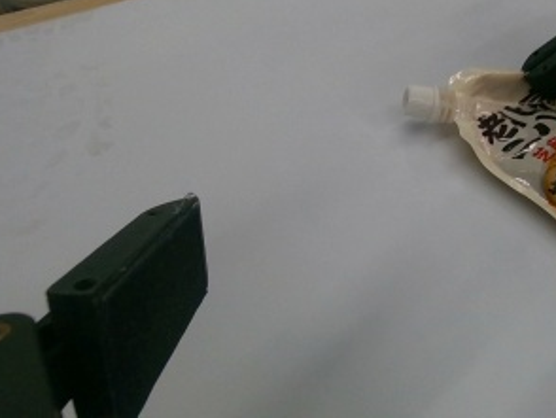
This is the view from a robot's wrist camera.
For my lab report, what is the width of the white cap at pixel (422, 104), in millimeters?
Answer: About 20 millimetres across.
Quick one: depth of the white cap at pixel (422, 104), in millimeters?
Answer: Roughly 231 millimetres.
